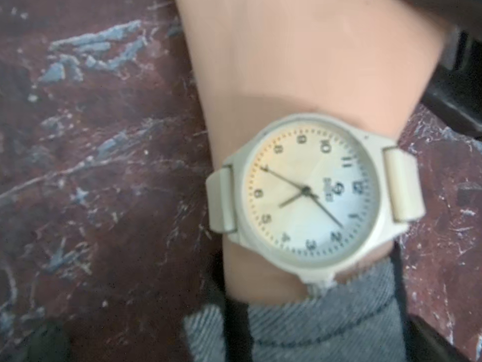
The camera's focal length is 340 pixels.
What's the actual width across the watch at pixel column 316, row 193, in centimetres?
4.0 cm.
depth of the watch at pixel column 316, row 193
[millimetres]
78 mm.
